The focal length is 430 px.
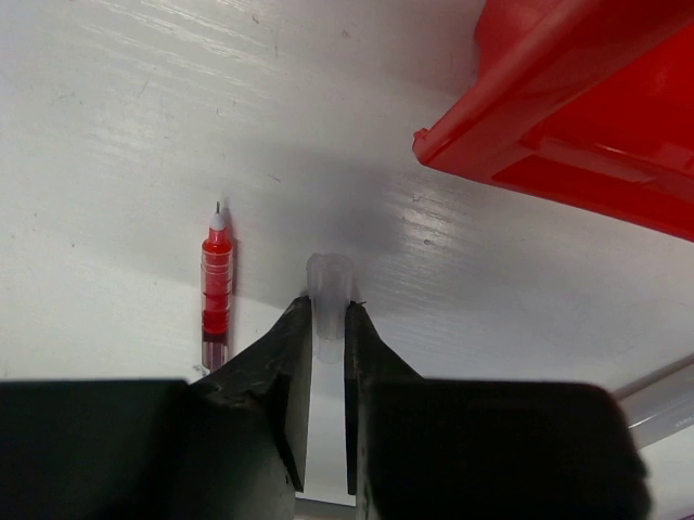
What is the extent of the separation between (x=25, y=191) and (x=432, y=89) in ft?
0.394

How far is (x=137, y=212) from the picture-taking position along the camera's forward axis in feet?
0.422

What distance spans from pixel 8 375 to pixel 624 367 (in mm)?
247

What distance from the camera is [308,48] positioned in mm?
105

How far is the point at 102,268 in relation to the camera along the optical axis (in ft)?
0.457

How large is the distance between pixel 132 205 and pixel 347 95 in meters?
0.071

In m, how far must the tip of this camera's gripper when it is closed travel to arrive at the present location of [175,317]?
0.056

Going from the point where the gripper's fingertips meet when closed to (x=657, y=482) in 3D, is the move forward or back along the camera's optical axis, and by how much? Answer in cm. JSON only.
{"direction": "forward", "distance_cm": 6.6}

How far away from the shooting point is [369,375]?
81mm

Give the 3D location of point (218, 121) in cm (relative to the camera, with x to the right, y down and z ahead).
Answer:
(-3.5, -3.8, 11.4)

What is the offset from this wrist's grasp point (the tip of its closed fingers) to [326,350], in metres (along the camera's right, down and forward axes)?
(-0.002, 0.016, 0.011)

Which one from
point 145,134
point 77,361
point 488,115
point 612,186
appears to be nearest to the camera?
point 488,115

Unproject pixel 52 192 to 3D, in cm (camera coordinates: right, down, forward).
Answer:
(-8.7, -2.1, 12.4)

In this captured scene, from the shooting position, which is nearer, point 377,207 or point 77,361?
point 377,207

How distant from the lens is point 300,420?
0.365 feet

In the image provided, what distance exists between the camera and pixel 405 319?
15.4 cm

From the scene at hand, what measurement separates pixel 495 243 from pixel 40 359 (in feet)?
0.568

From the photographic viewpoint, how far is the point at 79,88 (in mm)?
109

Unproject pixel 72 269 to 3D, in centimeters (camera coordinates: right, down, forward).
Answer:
(-9.1, 0.2, 13.9)

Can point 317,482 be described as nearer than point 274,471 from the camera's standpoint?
No

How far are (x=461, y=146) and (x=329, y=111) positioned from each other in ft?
0.158

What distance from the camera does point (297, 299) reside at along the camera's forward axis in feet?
0.473

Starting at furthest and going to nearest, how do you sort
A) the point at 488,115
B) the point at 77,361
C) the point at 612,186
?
the point at 77,361 > the point at 612,186 > the point at 488,115

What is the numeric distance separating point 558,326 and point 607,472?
14.2 cm

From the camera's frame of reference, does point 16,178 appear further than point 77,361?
No

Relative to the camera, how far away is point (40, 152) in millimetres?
118

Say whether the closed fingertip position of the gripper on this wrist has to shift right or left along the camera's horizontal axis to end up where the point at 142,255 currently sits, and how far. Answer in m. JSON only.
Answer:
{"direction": "left", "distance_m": 0.060}
